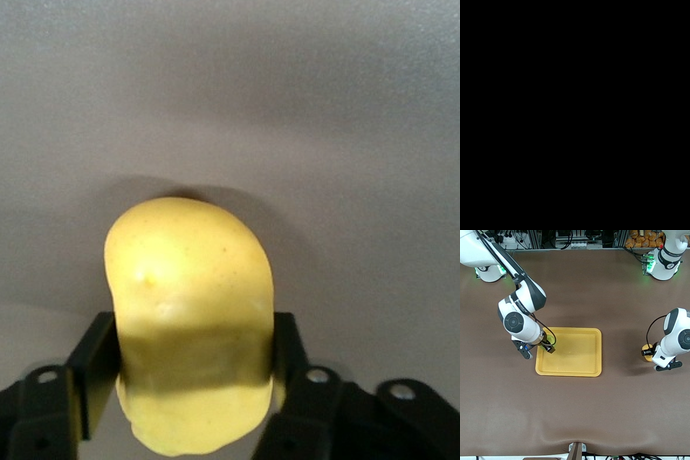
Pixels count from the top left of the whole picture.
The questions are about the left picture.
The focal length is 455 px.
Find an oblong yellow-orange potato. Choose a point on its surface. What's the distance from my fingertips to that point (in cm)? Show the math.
Where the fingertips would meet: at (195, 355), depth: about 16.4 cm
Oblong yellow-orange potato: at (190, 332), depth: about 13.4 cm
Forward = object depth - fingertip depth = 13.4 - 16.4 = -3.0 cm
Right of the fingertips: about 0.0 cm
Down from the fingertips: about -1.8 cm
Distance = sqrt(forward^2 + right^2 + down^2) = sqrt((-3.0)^2 + 0.0^2 + (-1.8)^2) = 3.5 cm
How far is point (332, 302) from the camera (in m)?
0.180
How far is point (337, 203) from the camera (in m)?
0.164
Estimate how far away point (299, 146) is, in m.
0.156
